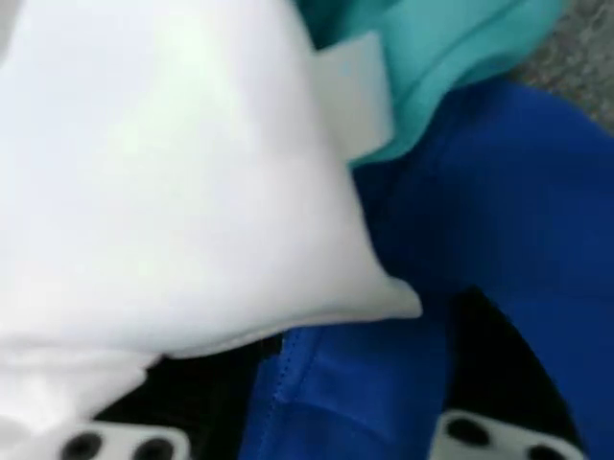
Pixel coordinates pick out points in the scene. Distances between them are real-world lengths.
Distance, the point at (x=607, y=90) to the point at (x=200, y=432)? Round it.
That's roughly 0.10 metres.
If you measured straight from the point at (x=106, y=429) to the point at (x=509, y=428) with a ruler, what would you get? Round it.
Somewhere around 0.07 metres.
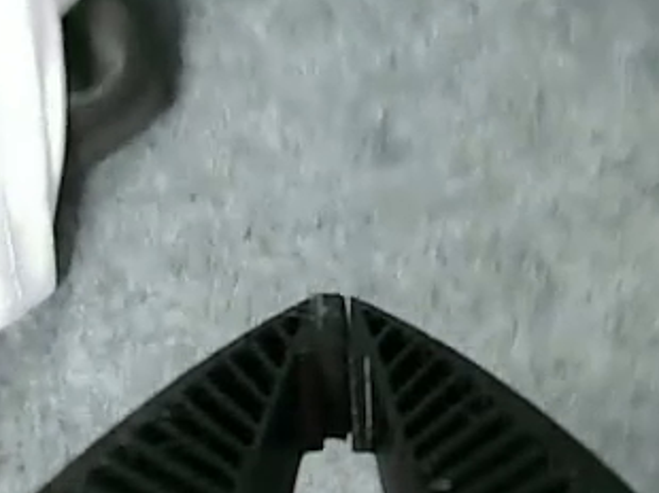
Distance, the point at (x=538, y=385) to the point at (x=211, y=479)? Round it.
That's roughly 0.16 metres.
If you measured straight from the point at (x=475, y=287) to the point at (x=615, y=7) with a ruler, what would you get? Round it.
Somewhere around 0.07 metres.
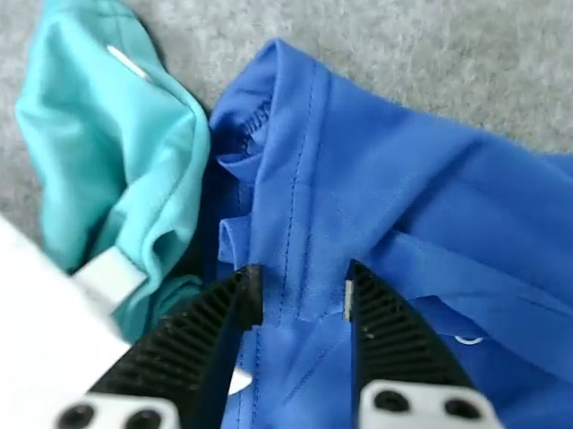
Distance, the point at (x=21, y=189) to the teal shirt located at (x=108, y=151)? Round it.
That's roughly 0.05 metres.
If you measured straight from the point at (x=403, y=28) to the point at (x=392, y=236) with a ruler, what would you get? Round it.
Somewhere around 0.08 metres.
